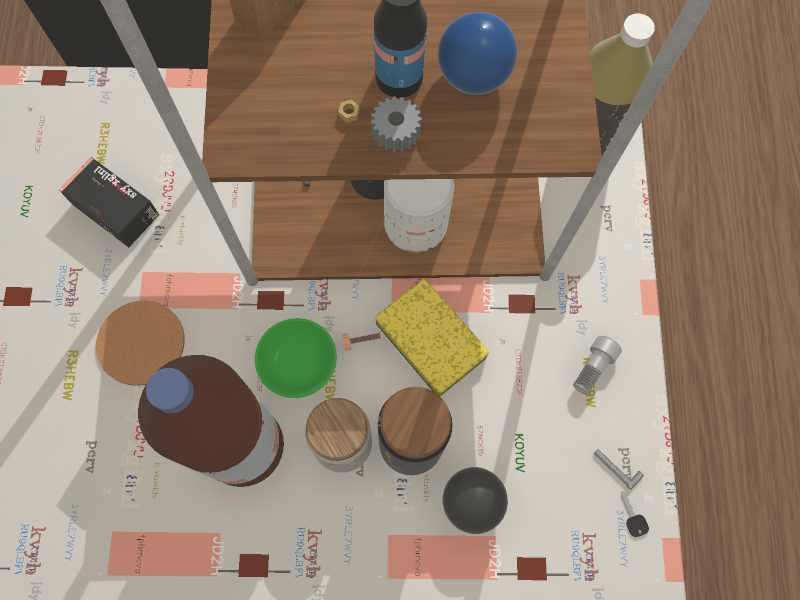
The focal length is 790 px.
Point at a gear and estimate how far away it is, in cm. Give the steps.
Location: (396, 116)
Edge pixels: (396, 98), (396, 149)
Size in the image = 149 − 98 = 51 px
Real size ≈ 4.3 cm
Distance = focal length × real size / size in the image = 790 × 4.3 / 51 = 66.6 cm
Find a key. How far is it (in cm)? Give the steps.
Location: (634, 519)
Edge pixels: (621, 493), (641, 534)
Size in the image = √((641 − 621)² + (534 − 493)²) = 46 px
Real size ≈ 4.6 cm
Distance = focal length × real size / size in the image = 790 × 4.6 / 46 = 79.0 cm
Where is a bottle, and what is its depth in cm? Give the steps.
Location: (210, 421)
Edge pixels: (190, 467), (236, 374)
Size in the image = √((236 − 190)² + (467 − 374)²) = 104 px
Real size ≈ 8.1 cm
Distance = focal length × real size / size in the image = 790 × 8.1 / 104 = 61.5 cm
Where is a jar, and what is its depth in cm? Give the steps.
Location: (339, 435)
Edge pixels: (305, 435), (370, 435)
Size in the image = 370 − 305 = 65 px
Real size ≈ 6.2 cm
Distance = focal length × real size / size in the image = 790 × 6.2 / 65 = 75.4 cm
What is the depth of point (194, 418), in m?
0.592
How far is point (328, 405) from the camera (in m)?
0.766
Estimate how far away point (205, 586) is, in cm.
81.6
